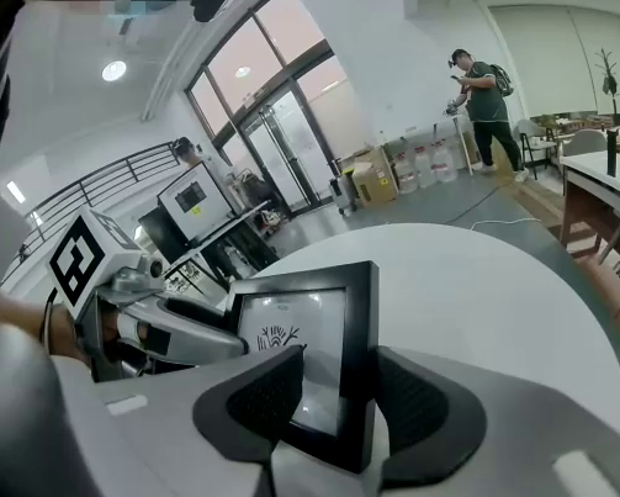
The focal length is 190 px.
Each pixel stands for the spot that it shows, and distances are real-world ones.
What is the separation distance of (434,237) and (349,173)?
9.986 ft

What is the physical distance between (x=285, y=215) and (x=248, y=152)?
1.67 meters

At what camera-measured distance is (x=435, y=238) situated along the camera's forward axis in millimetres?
204

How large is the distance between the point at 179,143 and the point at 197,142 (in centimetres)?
344.7

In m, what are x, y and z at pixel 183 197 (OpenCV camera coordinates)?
(-0.903, -0.354, 1.198)

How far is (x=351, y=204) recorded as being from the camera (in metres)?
2.75

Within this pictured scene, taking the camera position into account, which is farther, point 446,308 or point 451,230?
point 451,230

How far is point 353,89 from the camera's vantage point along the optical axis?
249.8 centimetres

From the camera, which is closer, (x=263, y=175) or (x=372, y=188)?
(x=372, y=188)

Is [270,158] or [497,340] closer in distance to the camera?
[497,340]

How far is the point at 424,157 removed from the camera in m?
1.97

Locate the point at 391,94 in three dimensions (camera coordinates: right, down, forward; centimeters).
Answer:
(110.3, -227.3, 210.1)

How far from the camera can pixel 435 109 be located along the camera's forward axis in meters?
1.93

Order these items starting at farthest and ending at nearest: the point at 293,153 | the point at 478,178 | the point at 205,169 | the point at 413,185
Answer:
the point at 293,153, the point at 413,185, the point at 478,178, the point at 205,169

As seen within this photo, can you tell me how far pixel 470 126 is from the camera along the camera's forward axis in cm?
178.3

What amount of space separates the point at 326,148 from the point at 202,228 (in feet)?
9.29

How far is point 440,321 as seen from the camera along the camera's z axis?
0.13m

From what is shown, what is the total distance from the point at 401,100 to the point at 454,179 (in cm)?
140.2

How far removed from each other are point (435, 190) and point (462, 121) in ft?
4.08

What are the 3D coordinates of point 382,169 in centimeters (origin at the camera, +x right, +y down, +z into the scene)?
(92.6, -104.4, 220.7)

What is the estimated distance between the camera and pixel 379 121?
2.40 meters

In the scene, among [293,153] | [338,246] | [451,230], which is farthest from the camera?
[293,153]

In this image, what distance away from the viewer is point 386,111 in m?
2.27
